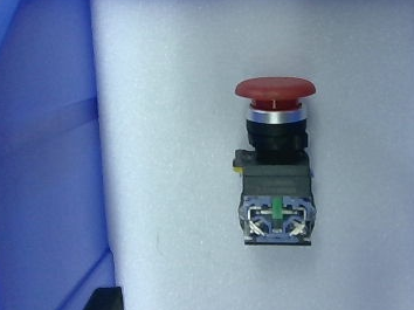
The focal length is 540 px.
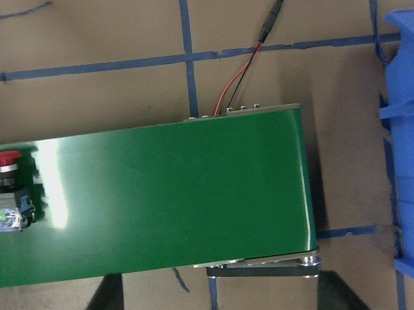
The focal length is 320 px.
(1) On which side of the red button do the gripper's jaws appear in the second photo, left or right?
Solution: Right.
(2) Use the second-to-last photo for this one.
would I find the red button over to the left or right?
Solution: Right.
